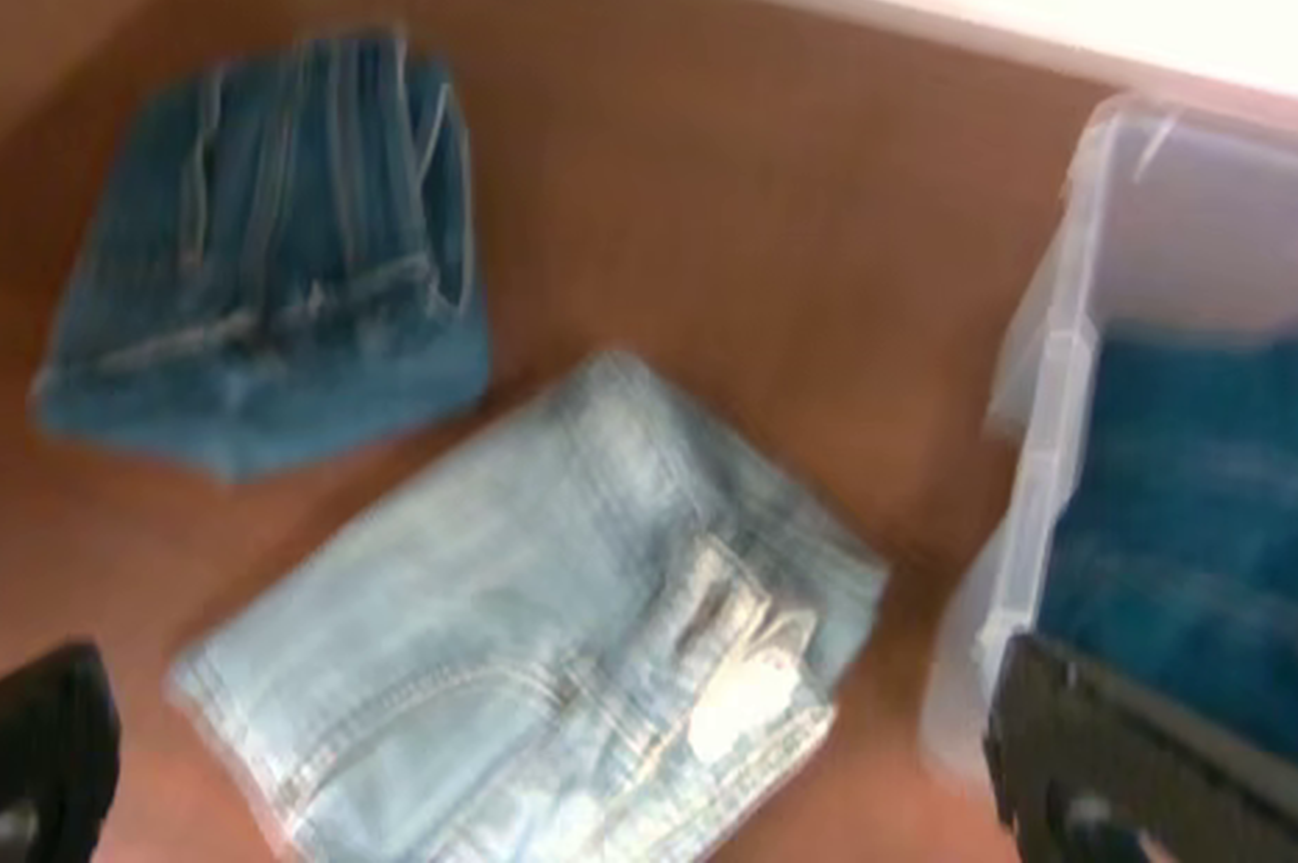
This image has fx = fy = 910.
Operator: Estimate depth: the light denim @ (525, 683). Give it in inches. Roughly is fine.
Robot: ~14 inches
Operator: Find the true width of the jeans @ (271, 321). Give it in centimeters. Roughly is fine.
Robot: ~20 centimeters
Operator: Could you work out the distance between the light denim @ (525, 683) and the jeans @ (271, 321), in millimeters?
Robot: ~199 millimeters
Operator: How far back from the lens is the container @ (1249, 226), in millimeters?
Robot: ~389 millimeters
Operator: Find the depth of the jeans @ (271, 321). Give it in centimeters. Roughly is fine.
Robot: ~42 centimeters
